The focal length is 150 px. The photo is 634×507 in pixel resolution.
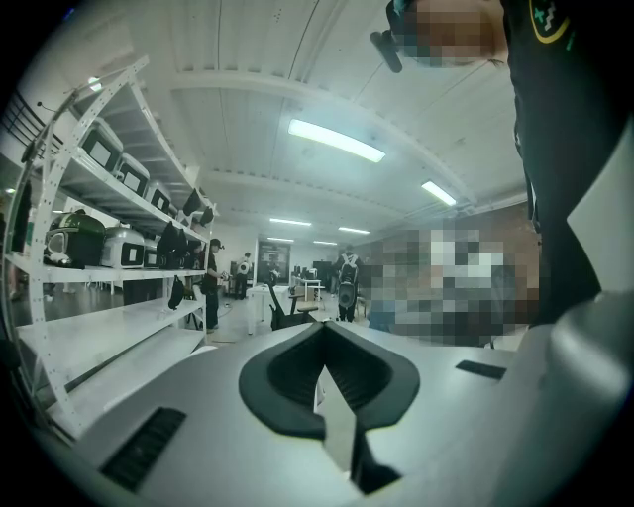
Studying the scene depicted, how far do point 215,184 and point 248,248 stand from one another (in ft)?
7.691

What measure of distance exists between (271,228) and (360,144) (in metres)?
3.880

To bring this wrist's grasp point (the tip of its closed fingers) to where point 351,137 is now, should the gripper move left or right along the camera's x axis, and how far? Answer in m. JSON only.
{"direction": "right", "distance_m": 0.328}

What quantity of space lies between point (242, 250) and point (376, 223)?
4366 millimetres

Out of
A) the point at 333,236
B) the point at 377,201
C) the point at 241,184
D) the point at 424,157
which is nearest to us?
the point at 424,157

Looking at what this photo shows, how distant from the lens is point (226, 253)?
4273mm

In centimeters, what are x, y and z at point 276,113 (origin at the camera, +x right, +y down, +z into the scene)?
(-48.9, -157.3, 133.1)

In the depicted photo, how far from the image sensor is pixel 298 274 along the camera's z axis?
15.762 ft

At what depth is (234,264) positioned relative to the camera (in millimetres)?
4316

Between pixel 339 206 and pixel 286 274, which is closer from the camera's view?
pixel 339 206

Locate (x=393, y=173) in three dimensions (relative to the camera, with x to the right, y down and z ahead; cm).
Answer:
(129.6, -134.1, 230.6)

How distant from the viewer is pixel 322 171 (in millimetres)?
2437

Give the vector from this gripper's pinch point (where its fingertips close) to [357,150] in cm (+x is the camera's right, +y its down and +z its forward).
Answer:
(42.5, -121.4, 140.9)

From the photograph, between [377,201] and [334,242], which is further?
[334,242]

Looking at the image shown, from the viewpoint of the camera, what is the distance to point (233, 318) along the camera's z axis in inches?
105.08

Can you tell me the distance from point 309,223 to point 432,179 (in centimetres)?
318.2

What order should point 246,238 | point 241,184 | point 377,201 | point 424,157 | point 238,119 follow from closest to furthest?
point 238,119
point 424,157
point 241,184
point 377,201
point 246,238

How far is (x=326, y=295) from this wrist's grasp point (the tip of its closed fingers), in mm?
5264

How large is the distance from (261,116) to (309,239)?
12.828 feet

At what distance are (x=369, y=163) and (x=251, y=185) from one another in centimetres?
212.1

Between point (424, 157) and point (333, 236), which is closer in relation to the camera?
point (424, 157)

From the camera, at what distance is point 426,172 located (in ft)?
6.921

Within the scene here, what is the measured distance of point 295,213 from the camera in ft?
13.450

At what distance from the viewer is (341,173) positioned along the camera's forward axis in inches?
97.53

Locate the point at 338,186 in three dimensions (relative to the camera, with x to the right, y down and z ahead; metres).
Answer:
(0.379, -1.296, 2.900)

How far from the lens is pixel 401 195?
9.800 feet

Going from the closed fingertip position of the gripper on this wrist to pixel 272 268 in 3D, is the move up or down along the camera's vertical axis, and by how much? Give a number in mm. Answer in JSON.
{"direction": "down", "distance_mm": 537}
